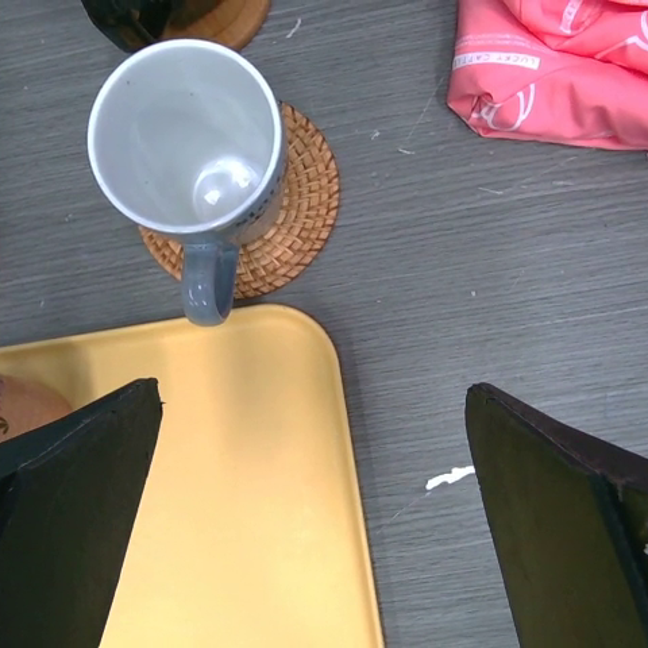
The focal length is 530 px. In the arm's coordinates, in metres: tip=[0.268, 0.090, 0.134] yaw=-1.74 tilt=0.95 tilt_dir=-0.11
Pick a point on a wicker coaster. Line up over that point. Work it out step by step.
Wicker coaster: at (273, 259)
Going straight down, the gripper lands at: (333, 383)
Offset right in the image ≈ -0.031 m
Offset up in the image ≈ 0.062 m
Image right, in the arm's axes = (cos(yaw), sin(yaw)) = (cos(-1.74), sin(-1.74)) = (-0.168, -0.986)
Image up, in the arm's axes = (-sin(yaw), cos(yaw)) = (0.986, -0.168)
Move = offset right * image right + offset up * image up = -0.031 * (-0.168, -0.986) + 0.062 * (0.986, -0.168) = (0.066, 0.020) m
Target = tip + move = (0.268, 0.090) + (0.066, 0.020) = (0.334, 0.110) m
Length of the move = sqrt(0.066^2 + 0.020^2) = 0.069 m
Lined up already (within 0.02 m)? 0.069 >= 0.02, so no
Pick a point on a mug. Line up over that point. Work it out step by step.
Mug: at (185, 122)
Going straight down, the gripper lands at: (333, 383)
Offset right in the image ≈ -0.061 m
Offset up in the image ≈ 0.113 m
Image right, in the arm's axes = (cos(yaw), sin(yaw)) = (cos(-1.74), sin(-1.74)) = (-0.168, -0.986)
Image up, in the arm's axes = (-sin(yaw), cos(yaw)) = (0.986, -0.168)
Move = offset right * image right + offset up * image up = -0.061 * (-0.168, -0.986) + 0.113 * (0.986, -0.168) = (0.122, 0.041) m
Target = tip + move = (0.268, 0.090) + (0.122, 0.041) = (0.390, 0.131) m
Length of the move = sqrt(0.122^2 + 0.041^2) = 0.129 m
Lined up already (within 0.02 m)? 0.129 >= 0.02, so no
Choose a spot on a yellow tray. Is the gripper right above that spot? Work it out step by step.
Yellow tray: at (249, 556)
Going straight down, the gripper lands at: (333, 383)
Offset right in the image ≈ -0.045 m
Offset up in the image ≈ -0.089 m
Image right, in the arm's axes = (cos(yaw), sin(yaw)) = (cos(-1.74), sin(-1.74)) = (-0.168, -0.986)
Image up, in the arm's axes = (-sin(yaw), cos(yaw)) = (0.986, -0.168)
Move = offset right * image right + offset up * image up = -0.045 * (-0.168, -0.986) + (-0.089) * (0.986, -0.168) = (-0.080, 0.059) m
Target = tip + move = (0.268, 0.090) + (-0.080, 0.059) = (0.188, 0.149) m
Length of the move = sqrt((-0.080)^2 + 0.059^2) = 0.099 m
Lined up (within 0.02 m)? 0.099 >= 0.02, so no
